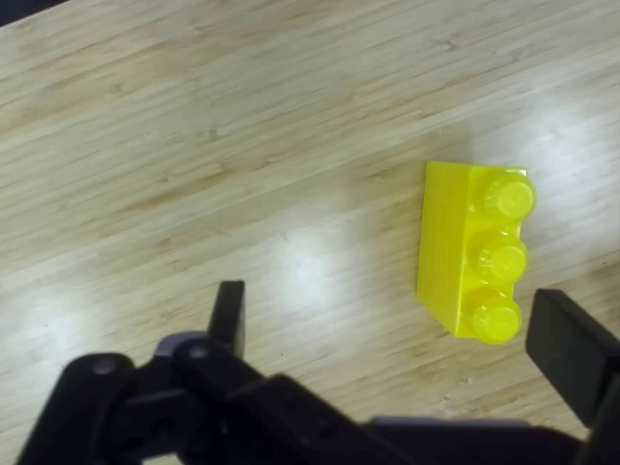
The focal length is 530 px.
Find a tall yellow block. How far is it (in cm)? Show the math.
Location: (479, 196)
Opposite edges: (468, 337), (482, 166)
Size in pixels = √((482 - 468)² + (337 - 166)²) = 172 px
Real size ≈ 9.4 cm
Distance = focal length · real size / size in pixels = 530 · 9.4 / 172 = 29.0 cm
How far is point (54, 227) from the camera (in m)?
0.355
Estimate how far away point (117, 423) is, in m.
0.094
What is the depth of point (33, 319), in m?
0.366
